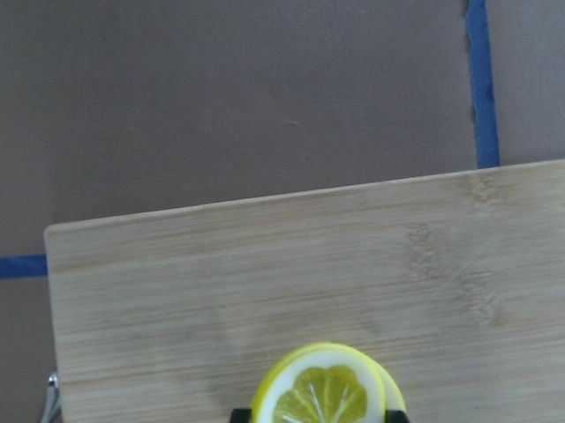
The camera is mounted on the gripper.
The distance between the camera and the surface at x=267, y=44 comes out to 19 centimeters.
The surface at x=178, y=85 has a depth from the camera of 19 centimeters.
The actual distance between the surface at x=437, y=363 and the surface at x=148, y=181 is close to 15 centimeters.
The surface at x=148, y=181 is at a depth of 19 centimeters.
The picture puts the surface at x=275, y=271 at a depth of 18 centimeters.
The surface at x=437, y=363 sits 18 centimeters from the camera.
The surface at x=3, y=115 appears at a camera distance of 19 centimeters.
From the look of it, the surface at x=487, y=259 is 18 centimeters from the camera.
